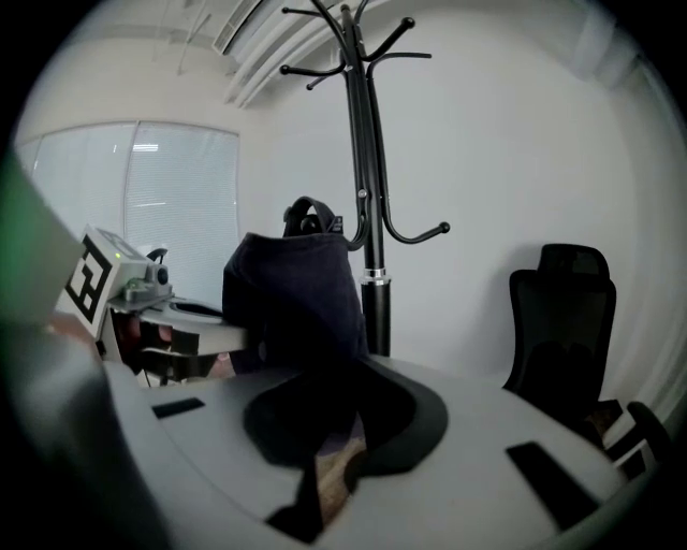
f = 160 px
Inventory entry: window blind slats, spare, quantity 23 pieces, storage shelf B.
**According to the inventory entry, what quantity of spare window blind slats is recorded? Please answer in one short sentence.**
The recorded quantity is 23 pieces.

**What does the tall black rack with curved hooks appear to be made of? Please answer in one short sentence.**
It appears to be made of metal with a black finish.

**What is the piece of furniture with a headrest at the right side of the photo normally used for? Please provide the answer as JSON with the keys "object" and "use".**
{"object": "office chair", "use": "sitting, typically at a desk"}

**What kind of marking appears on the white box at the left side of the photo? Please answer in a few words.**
A black-and-white square fiducial-style pattern

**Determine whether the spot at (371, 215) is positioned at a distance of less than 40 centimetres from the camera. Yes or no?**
Yes.

